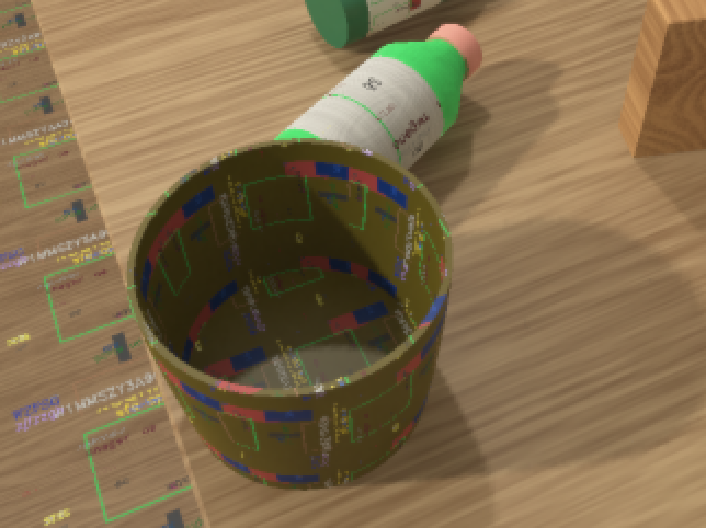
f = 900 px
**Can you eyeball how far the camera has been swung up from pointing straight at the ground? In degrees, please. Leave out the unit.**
38

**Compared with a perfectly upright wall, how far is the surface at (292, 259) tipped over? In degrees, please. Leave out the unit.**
7

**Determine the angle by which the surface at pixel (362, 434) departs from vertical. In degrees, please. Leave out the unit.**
5

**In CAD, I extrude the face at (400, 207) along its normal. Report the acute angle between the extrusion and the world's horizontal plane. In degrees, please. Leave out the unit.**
3

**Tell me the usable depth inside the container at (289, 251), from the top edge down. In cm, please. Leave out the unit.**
7.5

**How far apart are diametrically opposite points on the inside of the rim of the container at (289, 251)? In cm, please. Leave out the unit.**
11.1

